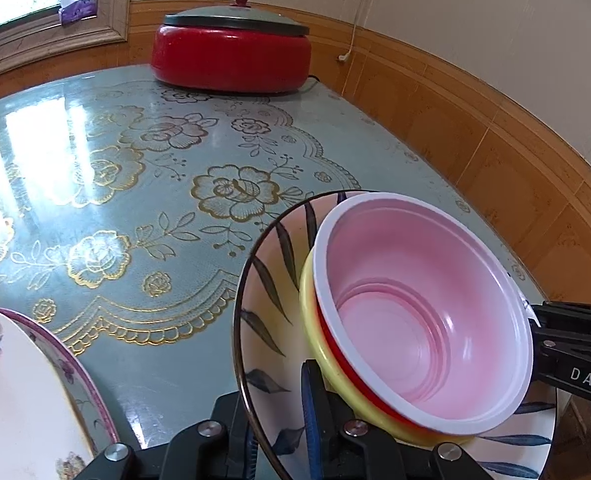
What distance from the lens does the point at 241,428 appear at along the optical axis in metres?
0.075

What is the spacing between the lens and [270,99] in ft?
1.704

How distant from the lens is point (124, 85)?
48.4 centimetres

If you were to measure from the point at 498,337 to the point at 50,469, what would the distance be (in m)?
0.219

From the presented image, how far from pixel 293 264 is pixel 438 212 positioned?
0.085 meters

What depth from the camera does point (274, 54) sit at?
46.4 cm

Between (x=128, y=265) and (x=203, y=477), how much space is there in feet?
0.604

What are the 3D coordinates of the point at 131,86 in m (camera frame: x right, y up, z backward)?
(-0.309, 0.315, -0.484)

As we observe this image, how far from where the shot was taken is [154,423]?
131mm

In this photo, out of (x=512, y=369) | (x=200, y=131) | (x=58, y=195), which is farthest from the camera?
(x=200, y=131)

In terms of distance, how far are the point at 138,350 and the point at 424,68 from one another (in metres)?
1.431

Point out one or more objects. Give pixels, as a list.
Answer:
- grey lid (234, 18)
- glass-topped table (85, 189)

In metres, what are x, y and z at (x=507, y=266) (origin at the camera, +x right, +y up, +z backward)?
(0.277, -0.023, -0.332)

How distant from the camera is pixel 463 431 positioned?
7.9 cm

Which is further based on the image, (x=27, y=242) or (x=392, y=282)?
(x=27, y=242)

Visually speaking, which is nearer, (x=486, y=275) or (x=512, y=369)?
(x=512, y=369)

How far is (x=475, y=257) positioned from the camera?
0.149 metres

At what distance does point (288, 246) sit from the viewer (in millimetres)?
137
